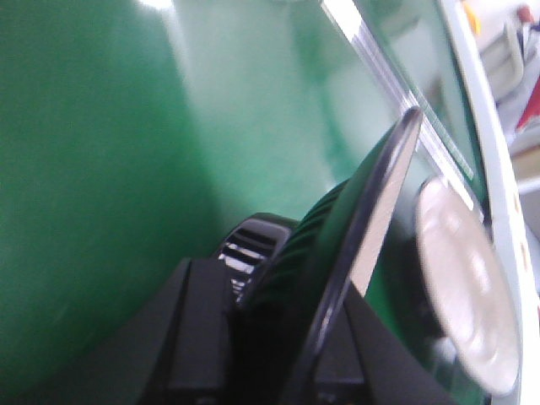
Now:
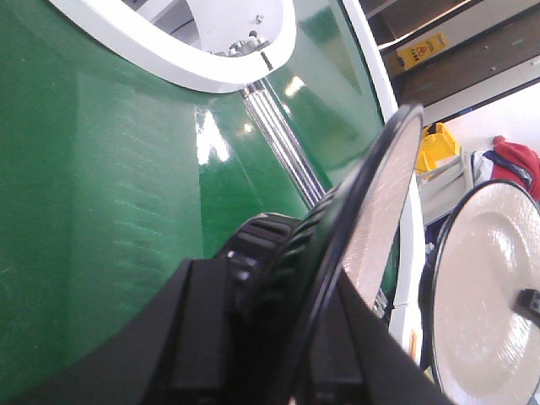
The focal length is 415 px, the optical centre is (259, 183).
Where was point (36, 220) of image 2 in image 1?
[181, 205]
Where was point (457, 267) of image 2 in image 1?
out of view
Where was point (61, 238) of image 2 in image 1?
[210, 220]
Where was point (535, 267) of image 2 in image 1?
out of view
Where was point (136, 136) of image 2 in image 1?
[241, 67]
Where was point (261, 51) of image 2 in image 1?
out of view
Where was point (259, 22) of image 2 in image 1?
out of view
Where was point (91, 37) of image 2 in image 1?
out of view
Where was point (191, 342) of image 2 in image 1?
on the gripper
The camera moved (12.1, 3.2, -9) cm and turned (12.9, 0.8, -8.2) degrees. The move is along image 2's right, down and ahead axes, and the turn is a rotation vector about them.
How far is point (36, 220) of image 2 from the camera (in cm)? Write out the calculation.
Match in image 1: (181, 205)
Lens distortion: small
Corrected for the turn = (181, 205) rotated by (-12.9, -0.8, 8.2) degrees = (163, 289)
Parallax in x = 163 - 36 = 127 px
Pixels from centre = 163 - 259 = -96 px
Depth = (focal length * move right - pixels from centre * move ahead) / parallax = (415 * 12.1 - (-96) * (-9)) / 127 = (5021.5 - 864) / 127 = 4157.5 / 127 = 32.7 cm
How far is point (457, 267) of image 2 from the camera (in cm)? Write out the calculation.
Match in image 1: out of view, so can't triangulate
Depth by eye ≈ 36.2 cm
